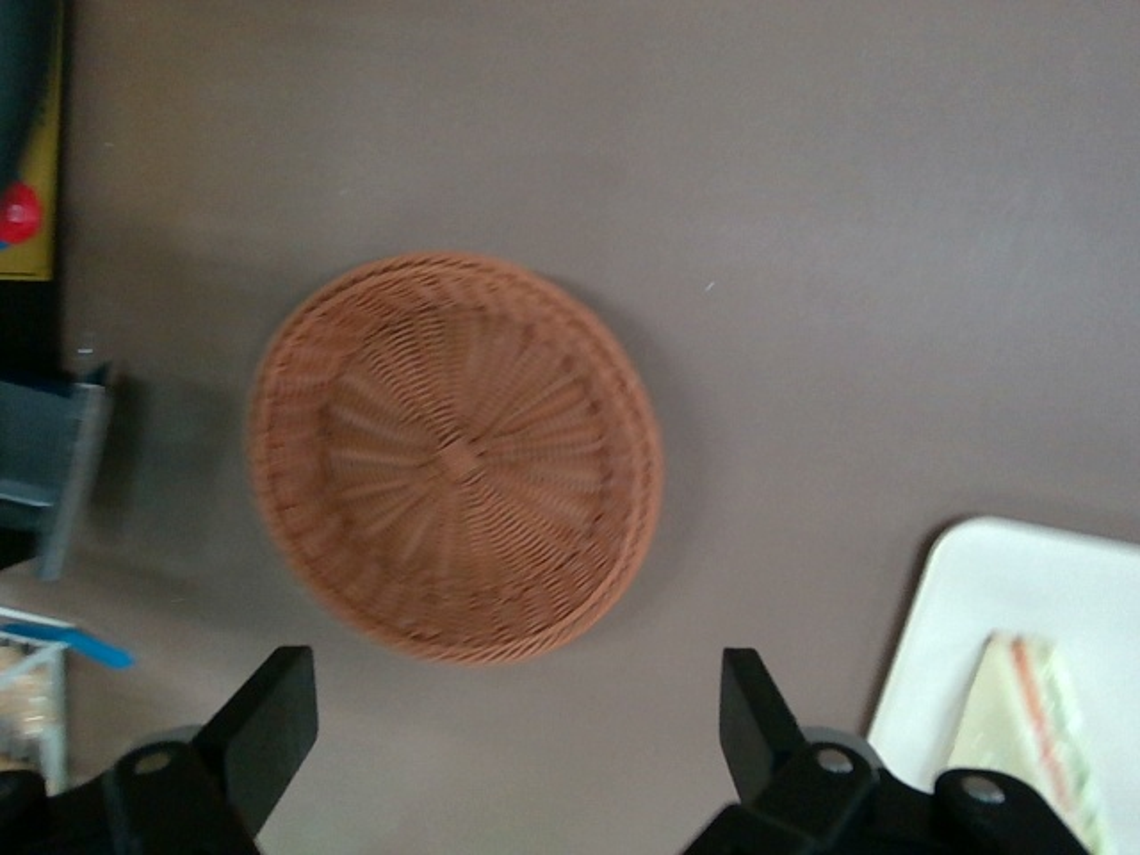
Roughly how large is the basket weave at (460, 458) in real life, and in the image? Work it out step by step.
True size ≈ 28.8 cm
Edge pixels: (252, 458), (661, 458)
Size in pixels = 661 - 252 = 409 px
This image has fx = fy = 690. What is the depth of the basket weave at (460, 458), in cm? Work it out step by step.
Distance from the camera = focal length · true size / size in pixels = 690 · 28.8 / 409 = 48.6 cm
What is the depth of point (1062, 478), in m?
0.465
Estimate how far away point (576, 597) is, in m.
0.492
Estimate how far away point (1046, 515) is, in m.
0.473
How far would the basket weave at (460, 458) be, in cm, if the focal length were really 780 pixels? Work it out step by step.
Distance from the camera = focal length · true size / size in pixels = 780 · 28.8 / 409 = 54.9 cm
